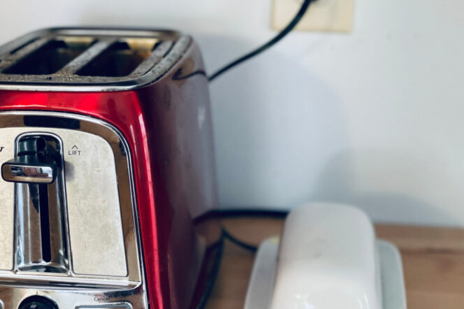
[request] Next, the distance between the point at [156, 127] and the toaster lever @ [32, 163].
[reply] 9 cm
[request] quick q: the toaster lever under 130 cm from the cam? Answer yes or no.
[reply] yes
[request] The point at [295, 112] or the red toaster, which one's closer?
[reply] the red toaster
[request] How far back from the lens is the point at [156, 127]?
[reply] 65 cm
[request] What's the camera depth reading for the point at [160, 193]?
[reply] 66 cm
